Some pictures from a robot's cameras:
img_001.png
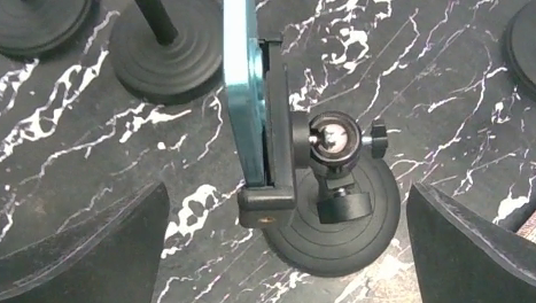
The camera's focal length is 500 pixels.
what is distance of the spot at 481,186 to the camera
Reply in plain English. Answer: Looks like 39.3 cm.
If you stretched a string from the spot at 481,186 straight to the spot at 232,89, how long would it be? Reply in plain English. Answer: Close to 31.8 cm.
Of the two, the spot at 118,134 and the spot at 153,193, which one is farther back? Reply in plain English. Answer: The farther one is the spot at 118,134.
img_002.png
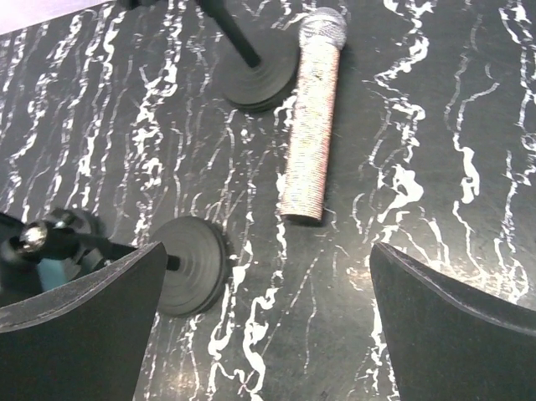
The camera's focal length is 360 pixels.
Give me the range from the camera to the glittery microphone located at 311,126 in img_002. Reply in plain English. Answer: It's 35.1 cm away.
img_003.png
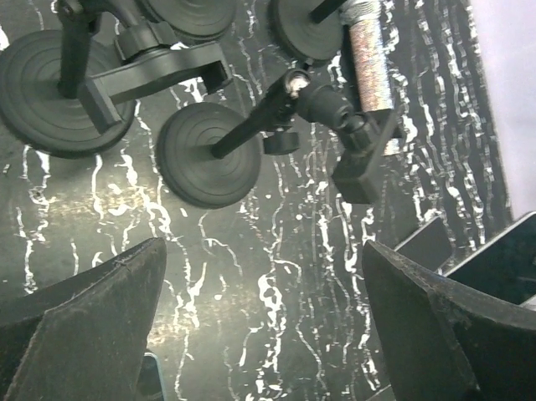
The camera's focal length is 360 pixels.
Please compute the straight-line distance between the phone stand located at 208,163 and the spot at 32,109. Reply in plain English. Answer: About 15.7 cm.
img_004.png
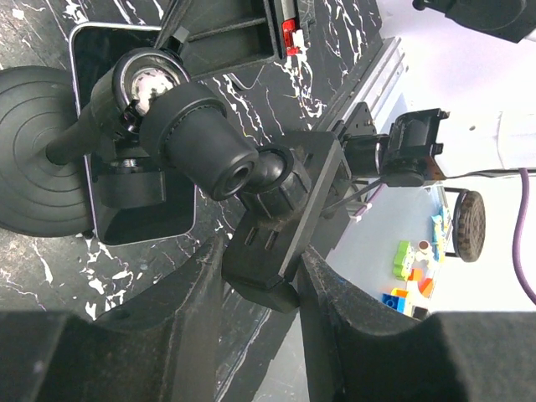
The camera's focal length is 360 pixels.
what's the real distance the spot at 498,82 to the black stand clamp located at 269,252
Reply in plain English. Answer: Best guess: 69.3 cm.
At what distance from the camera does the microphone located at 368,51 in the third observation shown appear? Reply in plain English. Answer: Estimated at 48.5 cm.
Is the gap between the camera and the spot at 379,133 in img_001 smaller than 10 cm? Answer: no
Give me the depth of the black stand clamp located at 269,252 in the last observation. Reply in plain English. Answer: That's 12.6 cm.
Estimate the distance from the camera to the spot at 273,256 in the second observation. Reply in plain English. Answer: The camera is 37.0 cm from the spot at 273,256 in the second observation.
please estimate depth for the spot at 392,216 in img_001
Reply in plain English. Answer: Close to 39.0 cm.
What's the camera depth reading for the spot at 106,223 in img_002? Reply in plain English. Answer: That's 48.3 cm.
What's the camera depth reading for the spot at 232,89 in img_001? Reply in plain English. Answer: 13.6 cm or so.
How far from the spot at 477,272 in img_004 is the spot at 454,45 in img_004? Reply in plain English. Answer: About 162.1 cm, straight-line.
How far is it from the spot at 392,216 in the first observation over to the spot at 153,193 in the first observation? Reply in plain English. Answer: Roughly 28.9 cm in a straight line.
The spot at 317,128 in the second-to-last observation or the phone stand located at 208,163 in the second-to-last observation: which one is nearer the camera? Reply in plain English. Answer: the phone stand located at 208,163 in the second-to-last observation
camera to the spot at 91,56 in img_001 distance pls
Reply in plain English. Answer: 45.7 cm or so.
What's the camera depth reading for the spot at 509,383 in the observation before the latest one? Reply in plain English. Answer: Roughly 6.0 cm.
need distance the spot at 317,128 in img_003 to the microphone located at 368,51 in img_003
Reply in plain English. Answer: Straight line: 12.9 cm.
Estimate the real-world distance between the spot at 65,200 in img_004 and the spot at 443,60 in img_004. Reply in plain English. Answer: Straight line: 66.5 cm.
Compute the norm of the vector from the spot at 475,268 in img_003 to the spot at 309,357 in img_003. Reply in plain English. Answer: Approximately 21.0 cm.
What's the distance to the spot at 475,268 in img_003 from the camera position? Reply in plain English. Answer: Looks like 35.7 cm.
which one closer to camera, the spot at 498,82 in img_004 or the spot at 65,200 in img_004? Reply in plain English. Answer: The spot at 65,200 in img_004.
